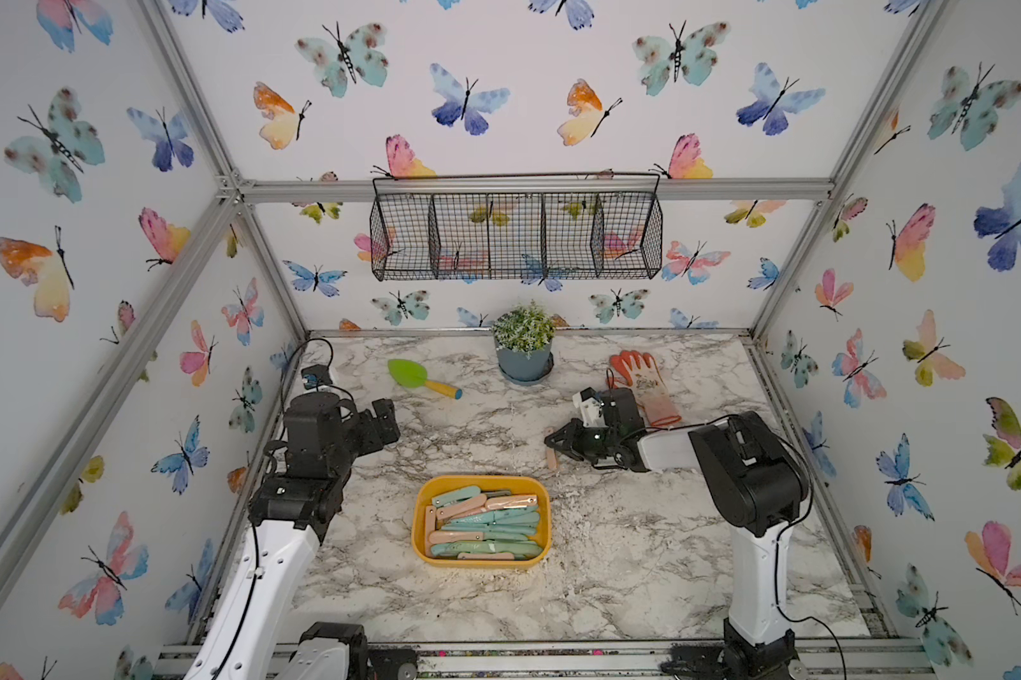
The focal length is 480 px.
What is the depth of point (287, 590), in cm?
47.5
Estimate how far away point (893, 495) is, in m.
0.838
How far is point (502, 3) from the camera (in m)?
0.747
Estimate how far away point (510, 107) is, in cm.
86.3
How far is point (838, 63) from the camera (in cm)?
80.3
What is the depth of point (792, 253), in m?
1.073
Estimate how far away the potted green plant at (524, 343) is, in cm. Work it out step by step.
Real size ≈ 12.3 cm
Edges: (495, 347), (552, 339)
Apparent size = √((552 - 495)² + (347 - 339)²) = 58 px
Depth = focal length · real size / apparent size = 480 · 12.3 / 58 = 101.8 cm
